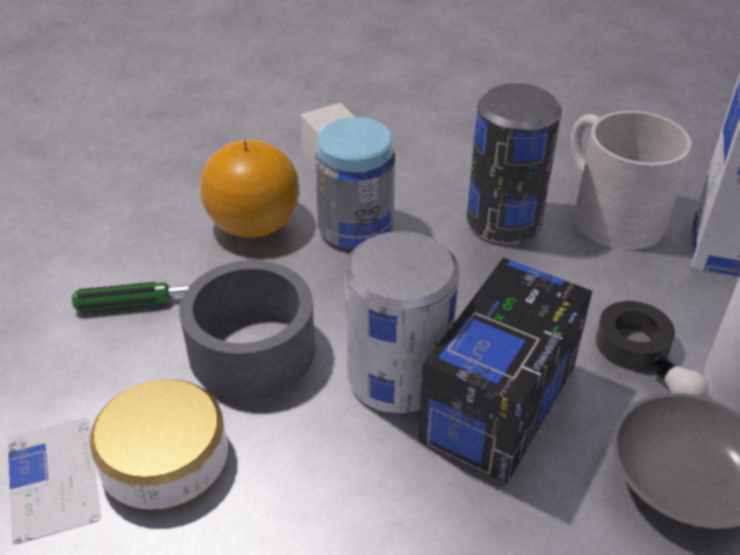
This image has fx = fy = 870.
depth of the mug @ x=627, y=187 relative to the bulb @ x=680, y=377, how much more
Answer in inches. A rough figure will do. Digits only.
4

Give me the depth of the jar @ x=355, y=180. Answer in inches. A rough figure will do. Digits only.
27

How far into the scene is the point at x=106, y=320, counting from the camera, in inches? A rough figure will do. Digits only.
27

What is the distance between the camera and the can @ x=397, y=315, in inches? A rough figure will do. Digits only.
21

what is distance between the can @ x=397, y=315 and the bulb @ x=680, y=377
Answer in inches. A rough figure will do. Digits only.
8

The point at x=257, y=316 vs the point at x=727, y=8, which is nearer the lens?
point at x=257, y=316

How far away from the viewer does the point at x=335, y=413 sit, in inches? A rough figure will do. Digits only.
24

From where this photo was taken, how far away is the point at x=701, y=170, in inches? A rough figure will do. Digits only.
33

